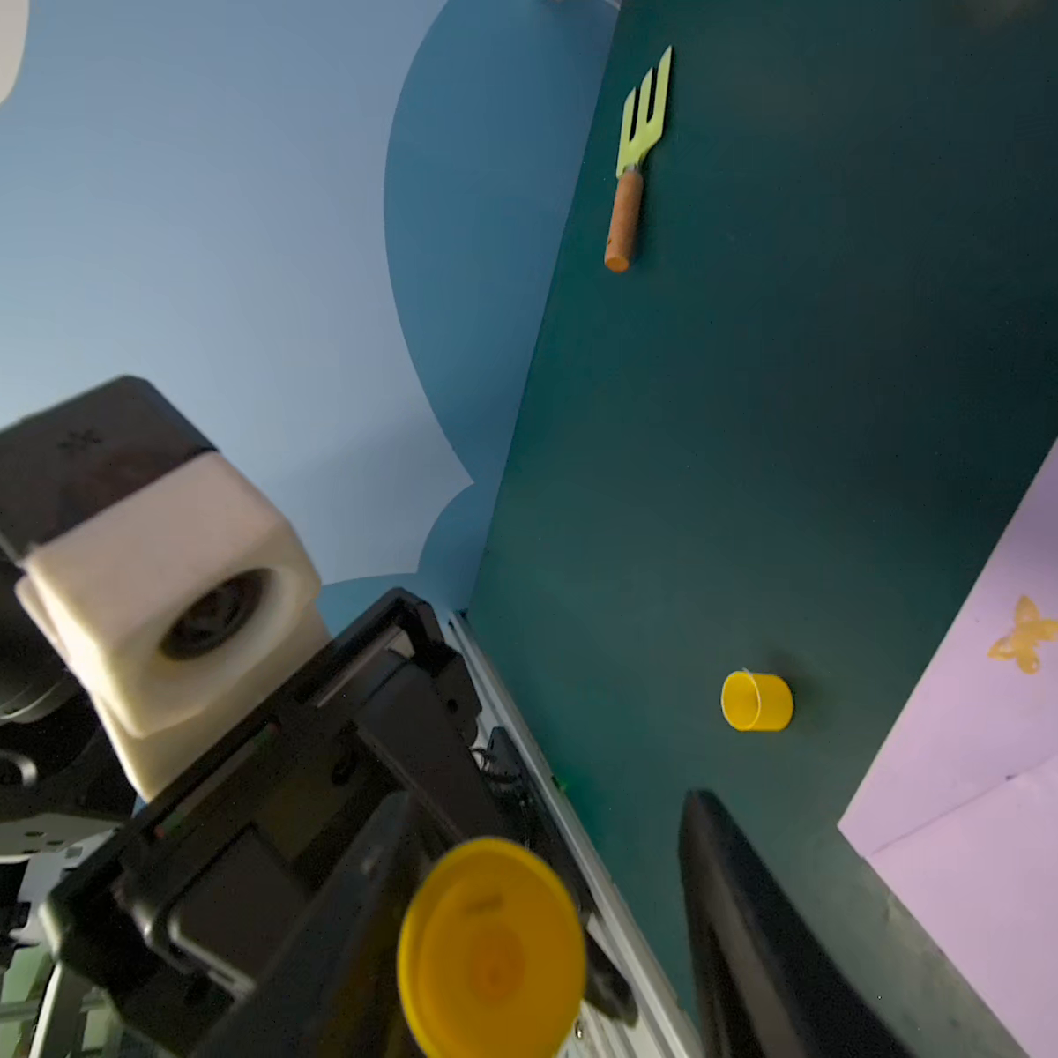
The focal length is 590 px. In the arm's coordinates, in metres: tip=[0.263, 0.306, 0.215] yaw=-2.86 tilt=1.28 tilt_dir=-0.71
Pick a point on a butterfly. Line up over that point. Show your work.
Butterfly: at (1032, 629)
Spot straight below the gripper: (567, 837)
Offset right in the picture ≈ -0.011 m (measured parallel to the ground, though from here the point appears right of the landing spot)
Offset up in the picture ≈ 0.060 m
Picture right, in the arm's axes = (cos(yaw), sin(yaw)) = (cos(-2.86), sin(-2.86)) = (-0.961, -0.278)
Picture up, in the arm's axes = (-sin(yaw), cos(yaw)) = (0.278, -0.961)
Move = offset right * picture right + offset up * picture up = -0.011 * (-0.961, -0.278) + 0.060 * (0.278, -0.961) = (0.027, -0.055) m
New position = tip + move = (0.263, 0.306) + (0.027, -0.055) = (0.290, 0.251) m
Distance to move = sqrt(0.027^2 + (-0.055)^2) = 0.061 m
Lined up before the move (within 0.02 m)? 0.061 >= 0.02, so no
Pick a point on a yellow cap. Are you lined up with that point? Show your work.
Yellow cap: at (492, 931)
Spot straight below the gripper: (567, 837)
Offset right in the picture ≈ 0.007 m (measured parallel to the ground, though from here the point appears left of the landing spot)
Offset up in the picture ≈ -0.009 m
Picture right, in the arm's axes = (cos(yaw), sin(yaw)) = (cos(-2.86), sin(-2.86)) = (-0.961, -0.278)
Picture up, in the arm's axes = (-sin(yaw), cos(yaw)) = (0.278, -0.961)
Move = offset right * picture right + offset up * picture up = 0.007 * (-0.961, -0.278) + (-0.009) * (0.278, -0.961) = (-0.009, 0.007) m
New position = tip + move = (0.263, 0.306) + (-0.009, 0.007) = (0.254, 0.313) m
Distance to move = sqrt((-0.009)^2 + 0.007^2) = 0.011 m
Lined up (within 0.02 m)? 0.011 < 0.02, so yes
